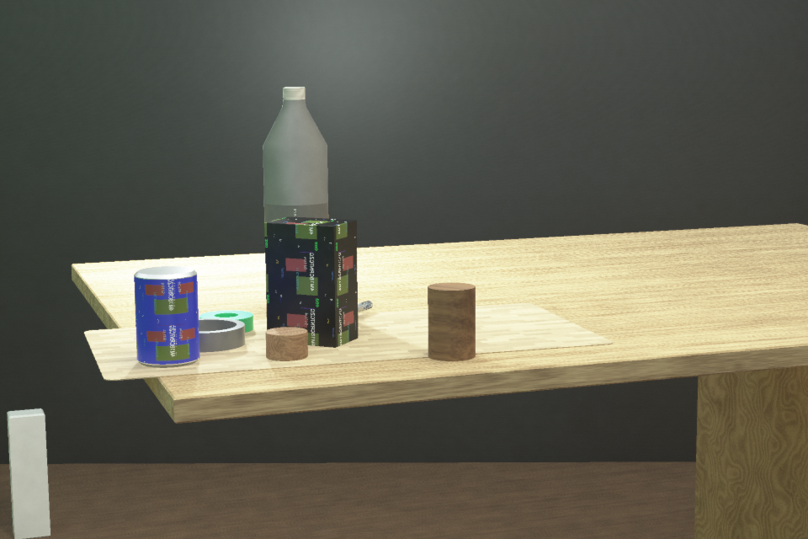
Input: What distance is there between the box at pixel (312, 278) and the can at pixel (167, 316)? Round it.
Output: I get 0.2 metres.
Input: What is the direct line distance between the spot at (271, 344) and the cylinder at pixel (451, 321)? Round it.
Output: It's about 0.2 metres.
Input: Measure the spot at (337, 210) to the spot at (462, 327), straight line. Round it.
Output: Just about 2.5 metres.
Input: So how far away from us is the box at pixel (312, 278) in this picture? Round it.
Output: 1.9 metres from the camera.
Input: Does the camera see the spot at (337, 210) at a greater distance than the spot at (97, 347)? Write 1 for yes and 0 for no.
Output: 1
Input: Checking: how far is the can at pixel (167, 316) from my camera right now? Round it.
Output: That's 1.7 metres.
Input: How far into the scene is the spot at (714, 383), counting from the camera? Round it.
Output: It's roughly 3.0 metres from the lens.
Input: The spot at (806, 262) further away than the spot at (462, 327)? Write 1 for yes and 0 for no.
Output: 1
